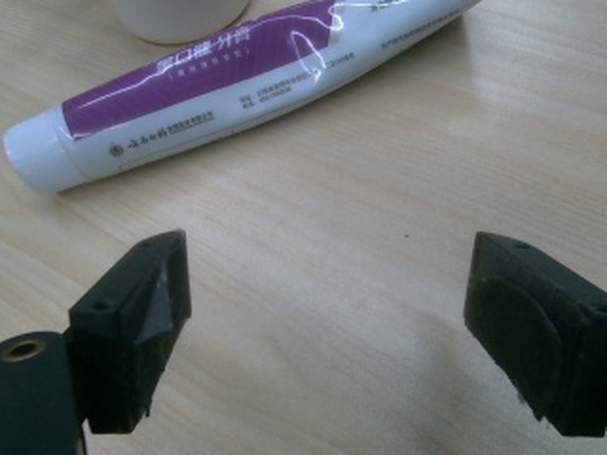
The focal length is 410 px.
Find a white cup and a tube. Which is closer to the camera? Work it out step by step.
White cup: at (165, 21), depth ≈ 18.4 cm
Tube: at (277, 61), depth ≈ 15.1 cm
Comparison: 15.1 < 18.4
Answer: tube
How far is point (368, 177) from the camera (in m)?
0.149
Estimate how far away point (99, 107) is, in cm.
14.1
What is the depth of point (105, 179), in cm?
16.3
